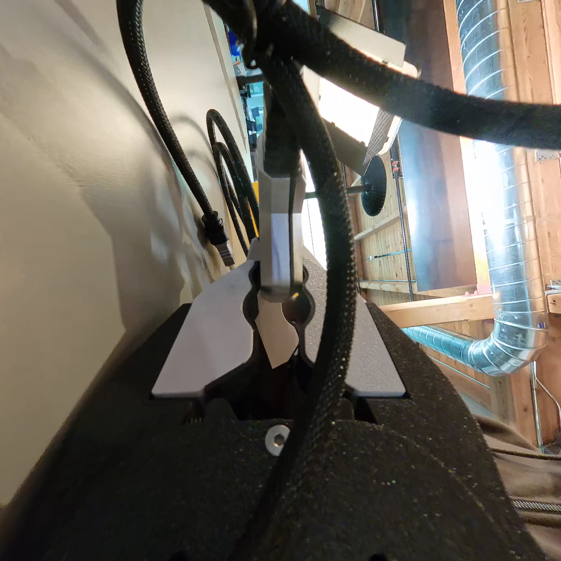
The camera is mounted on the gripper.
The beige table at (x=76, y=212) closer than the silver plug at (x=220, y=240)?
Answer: yes
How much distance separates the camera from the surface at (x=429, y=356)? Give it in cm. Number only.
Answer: 370.3
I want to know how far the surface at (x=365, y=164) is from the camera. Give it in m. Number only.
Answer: 0.708
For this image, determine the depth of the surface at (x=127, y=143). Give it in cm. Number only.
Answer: 9.8
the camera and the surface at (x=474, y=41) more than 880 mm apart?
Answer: yes
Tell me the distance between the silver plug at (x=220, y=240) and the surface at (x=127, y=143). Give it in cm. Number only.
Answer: 8.7
